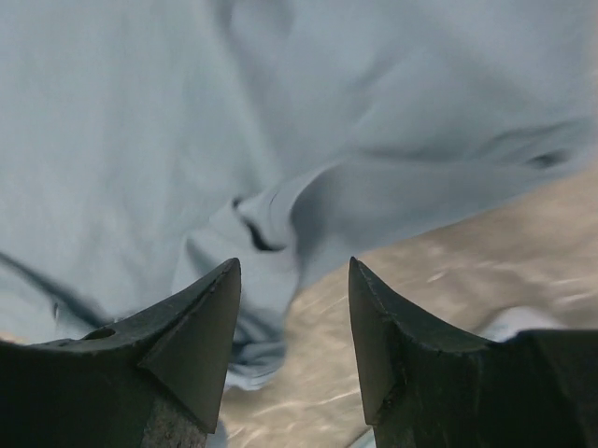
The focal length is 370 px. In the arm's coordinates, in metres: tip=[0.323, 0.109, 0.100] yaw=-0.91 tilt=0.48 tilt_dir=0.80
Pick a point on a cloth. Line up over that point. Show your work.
Cloth: pixel (287, 135)
Spot straight below the gripper: (309, 196)
Gap right in the image ≈ -0.014 m
Gap up in the image ≈ 0.037 m
Image right, in the arm's axes = (cos(yaw), sin(yaw)) = (cos(-0.91), sin(-0.91)) = (0.614, -0.790)
Image up, in the arm's axes = (-sin(yaw), cos(yaw)) = (0.790, 0.614)
Move = gap right · image right + gap up · image up = -0.014 · (0.614, -0.790) + 0.037 · (0.790, 0.614) = (0.021, 0.034) m
Goal = tip + move = (0.323, 0.109) + (0.021, 0.034) = (0.344, 0.143) m
Distance to move = √(0.021² + 0.034²) = 0.040 m
Already lined up (within 0.02 m)? 0.040 ≥ 0.02, so no
